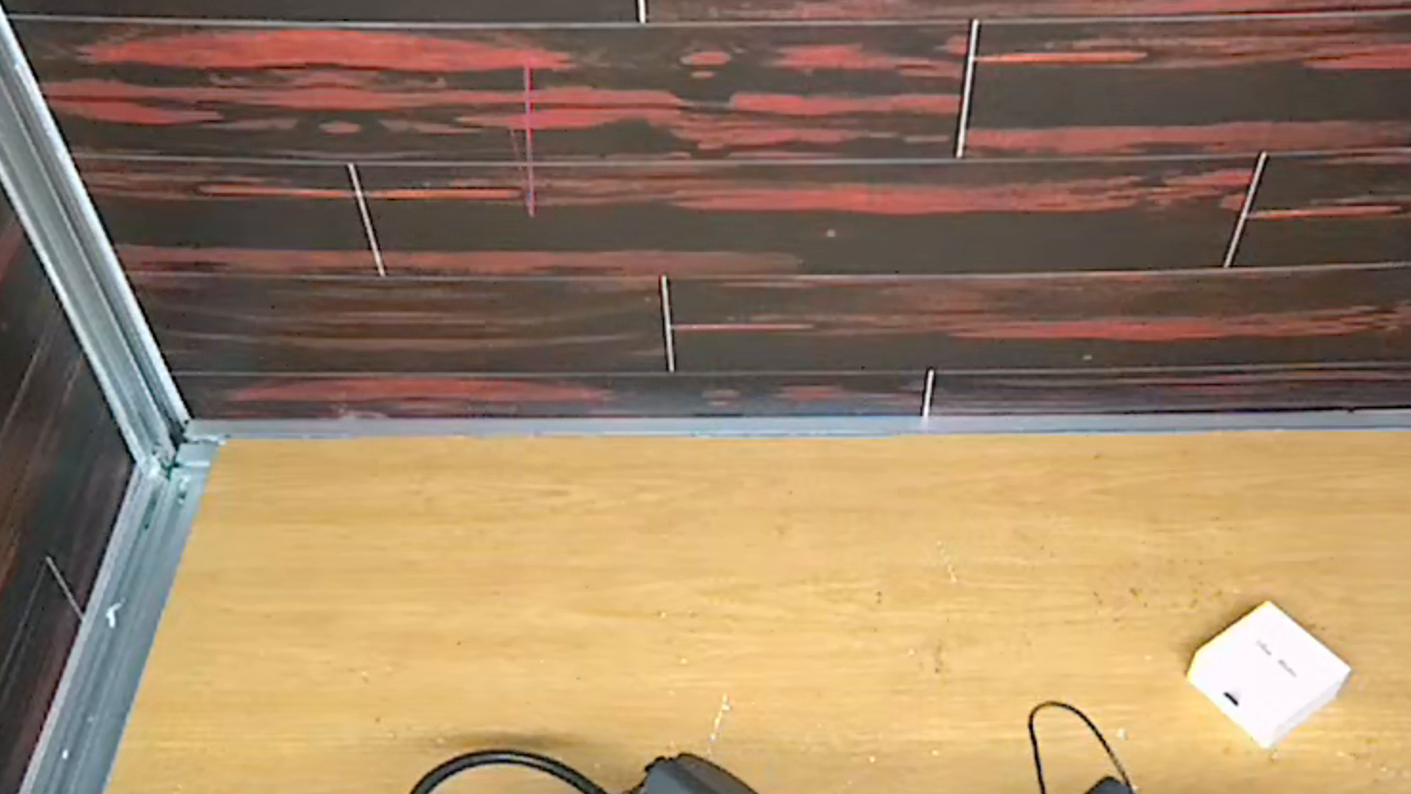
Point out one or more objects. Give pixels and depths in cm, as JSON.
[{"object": "small white jewelry box", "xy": [1266, 676], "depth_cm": 103.0}]
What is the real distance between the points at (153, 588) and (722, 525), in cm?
46.8
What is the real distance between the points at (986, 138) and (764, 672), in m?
0.427
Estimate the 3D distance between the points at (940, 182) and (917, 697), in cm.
38.6
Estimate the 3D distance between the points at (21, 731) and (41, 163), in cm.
42.4
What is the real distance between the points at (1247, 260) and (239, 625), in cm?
85.1
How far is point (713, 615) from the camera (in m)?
1.101
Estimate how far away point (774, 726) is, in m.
1.035
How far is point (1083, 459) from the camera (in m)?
1.208
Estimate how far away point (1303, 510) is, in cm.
117.0
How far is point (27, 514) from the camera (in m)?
1.052
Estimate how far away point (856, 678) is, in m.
1.066
